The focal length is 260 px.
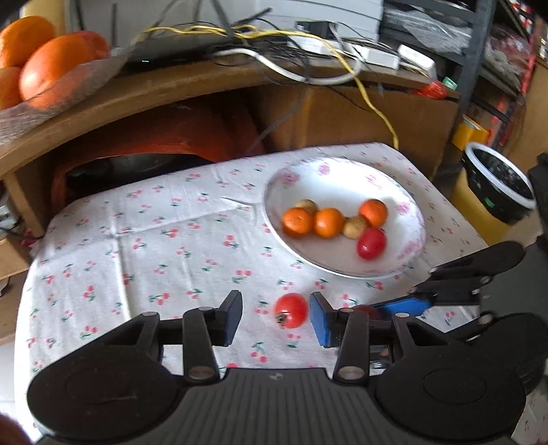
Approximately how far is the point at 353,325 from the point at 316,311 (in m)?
0.039

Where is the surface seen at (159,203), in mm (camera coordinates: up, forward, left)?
(40, 280, 138)

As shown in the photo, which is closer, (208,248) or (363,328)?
(363,328)

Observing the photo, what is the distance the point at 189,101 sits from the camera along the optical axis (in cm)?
35.2

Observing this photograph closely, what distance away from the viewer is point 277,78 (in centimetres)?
25.8

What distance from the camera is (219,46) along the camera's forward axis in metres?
0.284

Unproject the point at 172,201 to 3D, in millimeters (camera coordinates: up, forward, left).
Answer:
(42, 285, 122)

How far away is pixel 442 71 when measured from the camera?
79.9 cm

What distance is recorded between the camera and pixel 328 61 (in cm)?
32.3

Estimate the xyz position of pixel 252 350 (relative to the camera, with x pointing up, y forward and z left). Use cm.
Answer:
(-9.0, 18.8, 1.8)

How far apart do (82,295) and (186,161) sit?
0.239 meters

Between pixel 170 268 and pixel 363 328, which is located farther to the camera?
pixel 170 268

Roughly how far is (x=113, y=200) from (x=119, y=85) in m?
0.145

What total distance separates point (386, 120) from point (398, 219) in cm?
19.0

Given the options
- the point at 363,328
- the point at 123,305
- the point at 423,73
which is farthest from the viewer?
the point at 423,73

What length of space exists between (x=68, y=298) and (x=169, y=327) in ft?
0.642

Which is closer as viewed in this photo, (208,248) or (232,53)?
(208,248)

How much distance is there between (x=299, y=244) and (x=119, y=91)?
0.822ft

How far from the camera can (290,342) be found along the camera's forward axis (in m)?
0.195

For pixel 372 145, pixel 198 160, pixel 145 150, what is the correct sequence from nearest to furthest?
pixel 145 150
pixel 198 160
pixel 372 145

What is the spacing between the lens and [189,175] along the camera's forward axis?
309mm

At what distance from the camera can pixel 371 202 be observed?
0.264 m

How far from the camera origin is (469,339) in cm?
9.8
